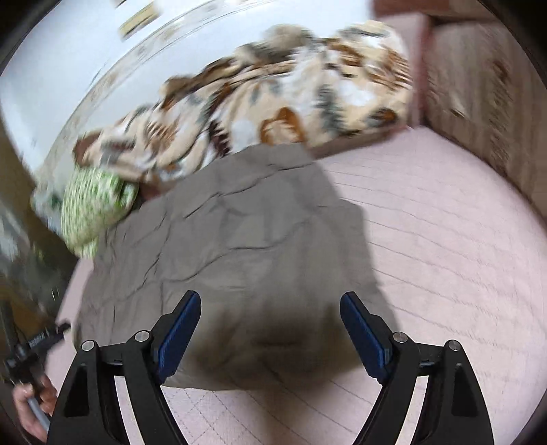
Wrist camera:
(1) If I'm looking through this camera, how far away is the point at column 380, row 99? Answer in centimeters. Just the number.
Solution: 34.2
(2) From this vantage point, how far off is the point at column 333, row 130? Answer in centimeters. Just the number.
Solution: 38.6
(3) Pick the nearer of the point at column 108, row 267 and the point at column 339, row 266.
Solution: point at column 339, row 266
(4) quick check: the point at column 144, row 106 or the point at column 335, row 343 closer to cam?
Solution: point at column 335, row 343
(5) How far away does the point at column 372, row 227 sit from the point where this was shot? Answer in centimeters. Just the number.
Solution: 26.9
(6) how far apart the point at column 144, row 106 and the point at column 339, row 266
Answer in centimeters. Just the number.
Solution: 75.3
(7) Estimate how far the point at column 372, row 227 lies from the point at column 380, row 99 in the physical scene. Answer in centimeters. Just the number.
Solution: 31.1
